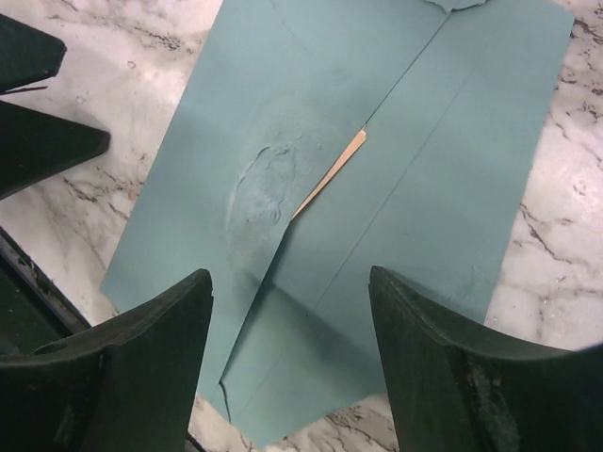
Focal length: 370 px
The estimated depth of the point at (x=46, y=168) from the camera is 19 centimetres.
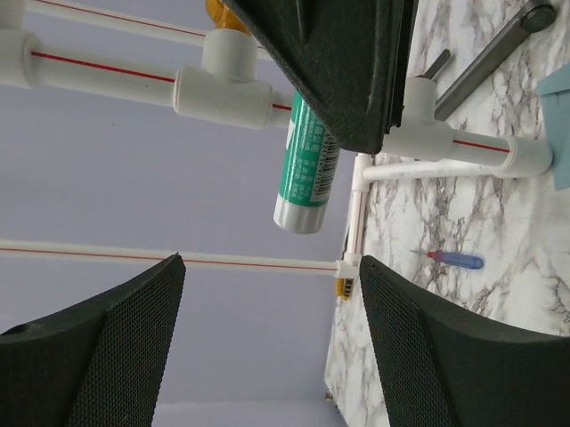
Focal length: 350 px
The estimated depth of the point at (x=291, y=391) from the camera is 80 centimetres.
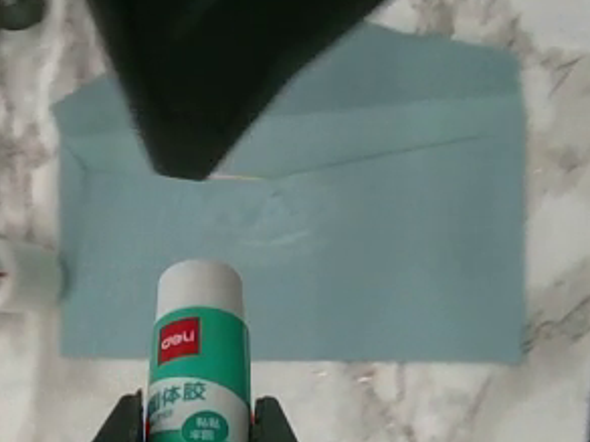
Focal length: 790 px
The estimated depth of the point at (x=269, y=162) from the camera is 37 centimetres.
